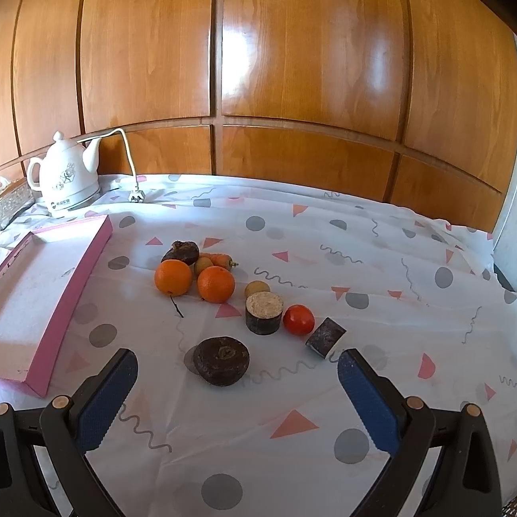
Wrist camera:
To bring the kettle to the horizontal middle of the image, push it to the right.
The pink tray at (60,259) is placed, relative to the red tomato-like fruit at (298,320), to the left in this shot.
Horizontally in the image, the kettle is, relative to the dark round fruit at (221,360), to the left.
